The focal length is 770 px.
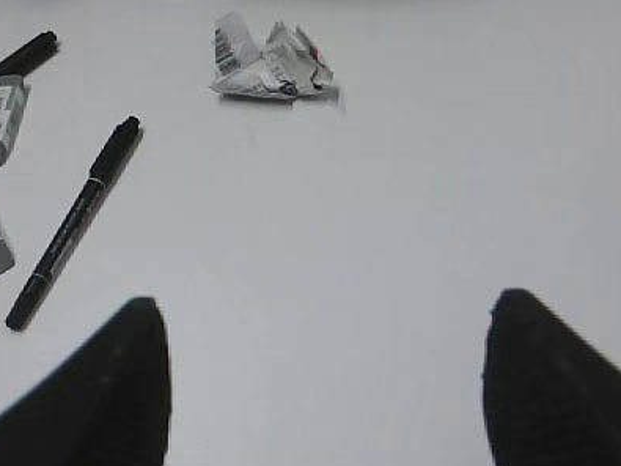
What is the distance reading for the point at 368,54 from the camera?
18.26 inches

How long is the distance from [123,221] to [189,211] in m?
0.03

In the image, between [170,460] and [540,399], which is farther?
[170,460]

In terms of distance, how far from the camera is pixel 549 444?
0.308ft

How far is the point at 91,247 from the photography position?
39.6cm

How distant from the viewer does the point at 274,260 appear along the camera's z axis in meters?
0.39

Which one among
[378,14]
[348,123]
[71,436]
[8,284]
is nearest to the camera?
[71,436]

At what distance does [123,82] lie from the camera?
461mm

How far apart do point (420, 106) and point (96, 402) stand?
370 millimetres

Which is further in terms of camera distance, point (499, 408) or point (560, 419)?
point (499, 408)

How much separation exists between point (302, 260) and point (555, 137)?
0.517ft

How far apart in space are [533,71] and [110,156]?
24.6cm

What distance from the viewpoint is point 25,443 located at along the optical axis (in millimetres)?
81

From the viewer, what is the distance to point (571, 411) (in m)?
0.09

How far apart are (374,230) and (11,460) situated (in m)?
0.32

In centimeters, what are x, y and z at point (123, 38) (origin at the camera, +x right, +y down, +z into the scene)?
(-11.7, -12.2, 48.4)

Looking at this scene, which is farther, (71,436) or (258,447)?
(258,447)

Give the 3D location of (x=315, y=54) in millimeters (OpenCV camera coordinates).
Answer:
(3, -104, 443)

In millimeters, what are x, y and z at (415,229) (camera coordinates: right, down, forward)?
(54, -2, 391)

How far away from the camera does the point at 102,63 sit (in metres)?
0.47

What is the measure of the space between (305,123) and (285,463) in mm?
190

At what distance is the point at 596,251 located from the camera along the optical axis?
37.7cm

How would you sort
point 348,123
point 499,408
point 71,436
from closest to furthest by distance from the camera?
point 71,436, point 499,408, point 348,123
